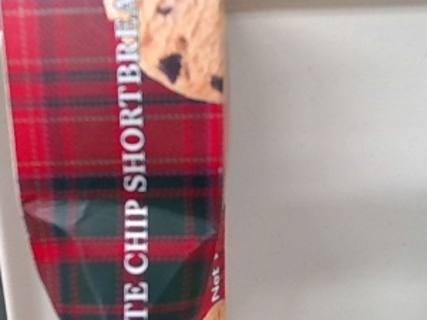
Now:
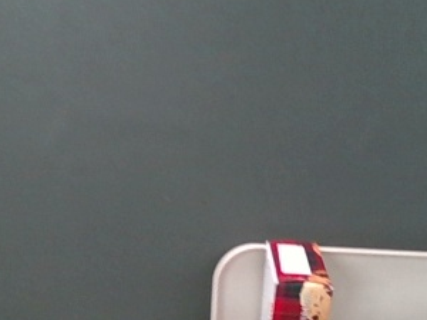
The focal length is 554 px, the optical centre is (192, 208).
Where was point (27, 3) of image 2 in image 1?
out of view
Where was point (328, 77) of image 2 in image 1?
out of view
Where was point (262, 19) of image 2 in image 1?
out of view
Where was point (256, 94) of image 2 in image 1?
out of view
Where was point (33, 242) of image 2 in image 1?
out of view
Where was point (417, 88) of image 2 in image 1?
out of view
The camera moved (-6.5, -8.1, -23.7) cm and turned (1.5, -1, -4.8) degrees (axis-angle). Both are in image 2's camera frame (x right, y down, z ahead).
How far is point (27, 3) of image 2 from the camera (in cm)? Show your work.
Match in image 1: out of view, so can't triangulate
Depth by eye: about 40.9 cm
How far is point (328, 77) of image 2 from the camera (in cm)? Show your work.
Match in image 1: out of view, so can't triangulate
Depth by eye: about 41.9 cm
